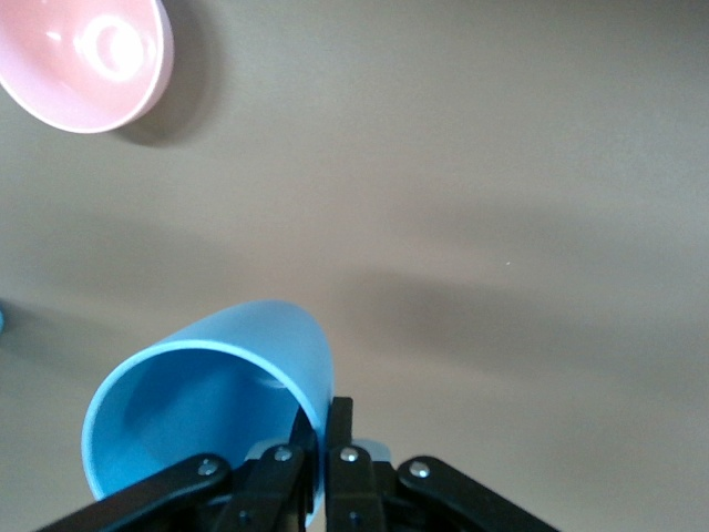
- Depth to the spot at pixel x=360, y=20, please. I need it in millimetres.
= 331
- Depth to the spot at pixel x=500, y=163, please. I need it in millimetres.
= 355
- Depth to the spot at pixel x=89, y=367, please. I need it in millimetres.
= 448
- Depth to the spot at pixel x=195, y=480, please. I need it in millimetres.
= 104
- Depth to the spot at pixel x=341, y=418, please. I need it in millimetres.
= 141
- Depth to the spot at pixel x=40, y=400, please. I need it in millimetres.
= 466
